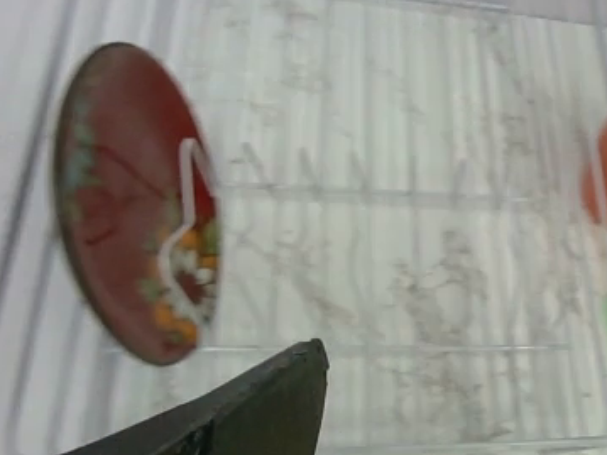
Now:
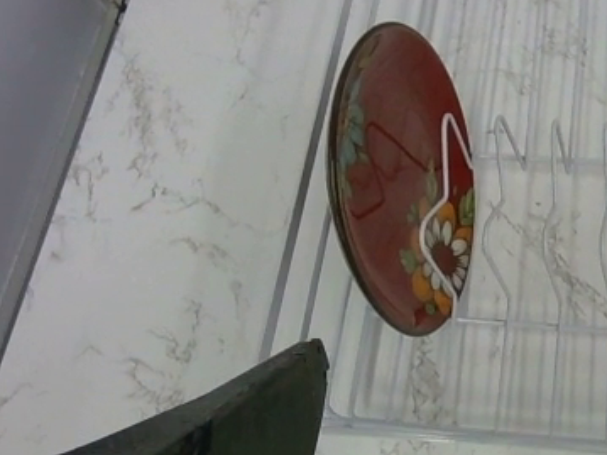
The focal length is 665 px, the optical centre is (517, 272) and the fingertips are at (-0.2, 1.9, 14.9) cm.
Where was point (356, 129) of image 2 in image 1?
[85, 151]
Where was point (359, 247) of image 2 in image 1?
[93, 276]
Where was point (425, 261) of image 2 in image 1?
[167, 290]
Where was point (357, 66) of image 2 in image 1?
[85, 85]
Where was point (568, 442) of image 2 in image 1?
out of view
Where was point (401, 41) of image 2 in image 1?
[133, 63]
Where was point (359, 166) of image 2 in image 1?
[88, 191]
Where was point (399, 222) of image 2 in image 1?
[136, 250]
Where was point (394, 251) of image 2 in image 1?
[132, 280]
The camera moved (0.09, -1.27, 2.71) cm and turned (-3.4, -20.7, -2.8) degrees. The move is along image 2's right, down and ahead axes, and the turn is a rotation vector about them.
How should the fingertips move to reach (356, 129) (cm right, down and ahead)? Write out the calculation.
In image 1: (85, 151)
Lens distortion: too large to triangulate
Depth by eye ≈ 30.4 cm
Right of the camera = (x - centre x) × depth / focal length = (356 - 517) × 30.4 / 665 = -7.4 cm
Down from the camera = (y - centre y) × depth / focal length = (129 - 272) × 30.4 / 665 = -6.5 cm
From the fingertips = (right, down, depth) - fingertips = (-7.4, -6.5, 30.4) - (-0.2, 1.9, 14.9) = (-7.2, -8.4, 15.5) cm
Between the fingers? no
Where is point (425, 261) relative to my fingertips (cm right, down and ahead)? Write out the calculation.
In image 1: (167, 290)
Lens distortion: small
Corrected for the turn = (167, 290) rotated by (3.4, 20.7, 2.8) degrees = (435, 241)
Disparity in y = 241 - 261 = -20 px
Pixels from centre = 241 - 272 = -31 px
Depth = (focal length × move down - pixels from centre × move ahead) / disparity = (665 × (-1.27) - (-31) × 2.71) / (-20) = (-844.55 - (-84.01)) / (-20) = -760.54 / (-20) = 38.0 cm
Right of the camera = (x - centre x) × depth / focal length = (425 - 517) × 38.0 / 665 = -5.3 cm
Down from the camera = (y - centre y) × depth / focal length = (261 - 272) × 38.0 / 665 = -0.6 cm
From the fingertips = (right, down, depth) - fingertips = (-5.3, -0.6, 38.0) - (-0.2, 1.9, 14.9) = (-5.1, -2.5, 23.1) cm
Between the fingers? no
